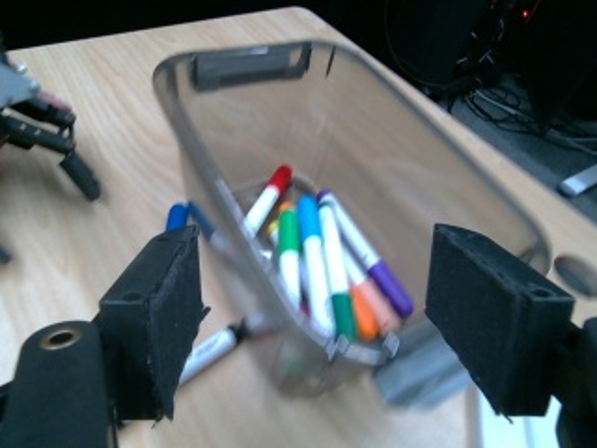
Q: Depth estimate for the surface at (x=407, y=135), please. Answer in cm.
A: Roughly 29.4 cm.
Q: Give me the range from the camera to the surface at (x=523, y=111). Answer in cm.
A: Roughly 186.4 cm.
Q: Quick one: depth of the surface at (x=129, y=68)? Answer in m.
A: Roughly 0.465 m.
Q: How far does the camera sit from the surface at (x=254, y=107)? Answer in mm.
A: Roughly 329 mm.
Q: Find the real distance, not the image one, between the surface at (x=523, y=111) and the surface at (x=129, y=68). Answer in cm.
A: Roughly 187.8 cm.
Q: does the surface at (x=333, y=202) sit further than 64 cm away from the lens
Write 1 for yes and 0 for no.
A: 0
